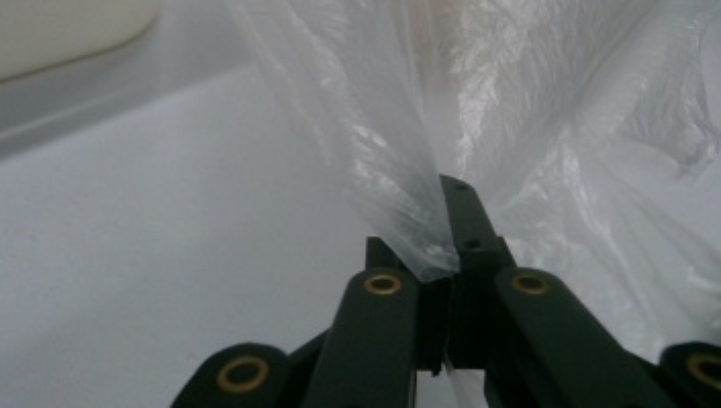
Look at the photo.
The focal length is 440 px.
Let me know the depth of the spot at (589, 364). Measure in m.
0.054m

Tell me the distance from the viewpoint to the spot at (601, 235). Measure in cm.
17.3cm

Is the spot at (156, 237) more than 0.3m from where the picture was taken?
Nope

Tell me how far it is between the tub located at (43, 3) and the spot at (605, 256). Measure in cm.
21.4cm

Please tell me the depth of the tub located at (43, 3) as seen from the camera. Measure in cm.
13.8cm

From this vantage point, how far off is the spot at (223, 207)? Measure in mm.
152mm

